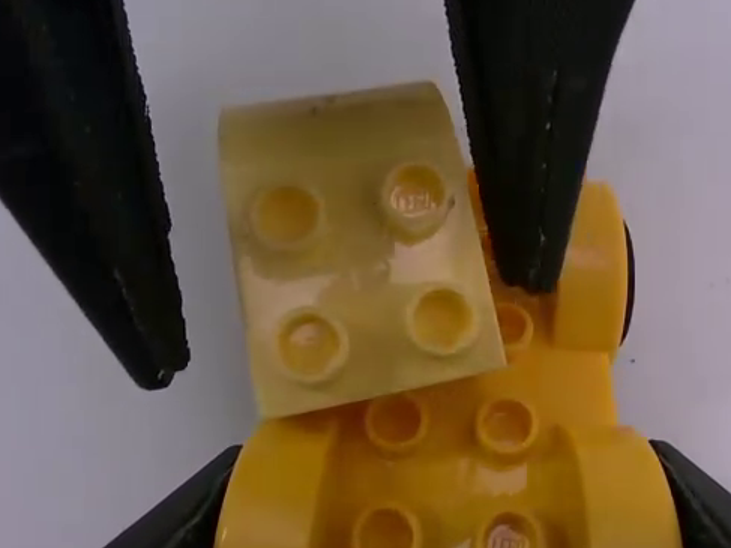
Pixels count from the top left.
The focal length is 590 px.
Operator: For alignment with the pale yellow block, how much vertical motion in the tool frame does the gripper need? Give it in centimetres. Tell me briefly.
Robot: Should be 3.6 centimetres up.
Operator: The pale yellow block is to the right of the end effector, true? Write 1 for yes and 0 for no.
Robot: 0
